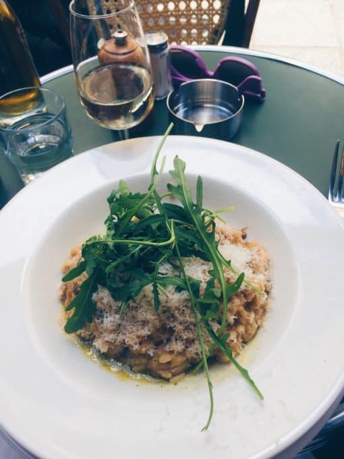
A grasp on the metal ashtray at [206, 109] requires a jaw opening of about 9.4 centimeters.
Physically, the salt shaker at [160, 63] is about 8.5 centimeters in length.
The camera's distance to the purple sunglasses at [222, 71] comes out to 84.0 centimeters.
